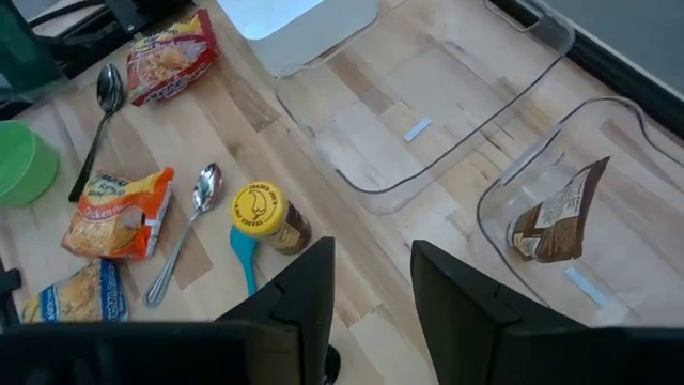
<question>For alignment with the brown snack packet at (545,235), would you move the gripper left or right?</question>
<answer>Right.</answer>
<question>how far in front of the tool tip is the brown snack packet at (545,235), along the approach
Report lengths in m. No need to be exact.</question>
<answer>0.16m.</answer>
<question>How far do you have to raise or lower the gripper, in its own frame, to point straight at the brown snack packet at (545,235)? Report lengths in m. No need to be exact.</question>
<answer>Down by 0.08m.</answer>
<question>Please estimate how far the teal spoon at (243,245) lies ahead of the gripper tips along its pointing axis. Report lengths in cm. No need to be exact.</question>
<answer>25cm.</answer>
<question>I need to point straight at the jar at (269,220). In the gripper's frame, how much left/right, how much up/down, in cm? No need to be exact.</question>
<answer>Left by 7cm and down by 7cm.</answer>
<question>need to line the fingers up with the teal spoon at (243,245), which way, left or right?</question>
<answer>Left.</answer>
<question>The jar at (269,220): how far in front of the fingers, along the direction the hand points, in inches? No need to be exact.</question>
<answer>7in.</answer>
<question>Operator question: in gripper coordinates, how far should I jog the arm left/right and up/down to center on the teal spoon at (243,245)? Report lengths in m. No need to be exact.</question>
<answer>Left by 0.12m and down by 0.14m.</answer>
